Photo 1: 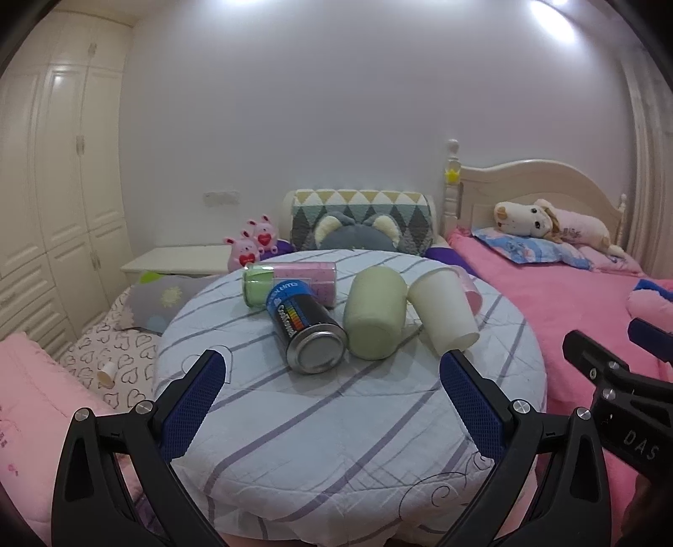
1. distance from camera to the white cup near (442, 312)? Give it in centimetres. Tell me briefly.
27.0 cm, roughly.
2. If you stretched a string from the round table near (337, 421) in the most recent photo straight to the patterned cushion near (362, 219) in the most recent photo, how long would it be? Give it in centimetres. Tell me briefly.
Straight line: 102.8 cm.
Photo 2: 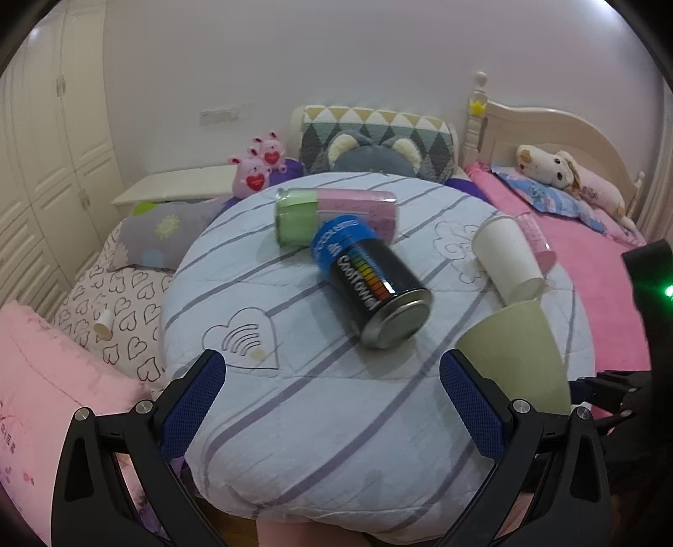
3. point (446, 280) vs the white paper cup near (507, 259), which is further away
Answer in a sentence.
Point (446, 280) is deeper.
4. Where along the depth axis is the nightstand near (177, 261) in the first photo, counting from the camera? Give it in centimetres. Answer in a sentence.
It's 128.3 cm away.
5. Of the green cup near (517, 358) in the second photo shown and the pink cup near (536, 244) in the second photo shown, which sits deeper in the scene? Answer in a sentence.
The farther one is the pink cup.
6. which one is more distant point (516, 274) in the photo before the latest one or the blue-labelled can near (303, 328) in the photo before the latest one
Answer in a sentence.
The farther one is point (516, 274) in the photo before the latest one.
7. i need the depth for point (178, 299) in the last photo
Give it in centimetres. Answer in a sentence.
The depth is 23.0 cm.
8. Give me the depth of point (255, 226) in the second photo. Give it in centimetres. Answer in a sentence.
Point (255, 226) in the second photo sits about 33.0 cm away.
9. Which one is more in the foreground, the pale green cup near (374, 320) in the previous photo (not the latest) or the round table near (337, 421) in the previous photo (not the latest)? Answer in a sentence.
The round table is nearer the lens.
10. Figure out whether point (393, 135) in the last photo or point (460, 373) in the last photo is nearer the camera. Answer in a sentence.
Point (460, 373) in the last photo sits closer.
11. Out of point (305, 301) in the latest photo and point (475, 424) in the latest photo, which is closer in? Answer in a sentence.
Point (475, 424) in the latest photo is closer to the camera.
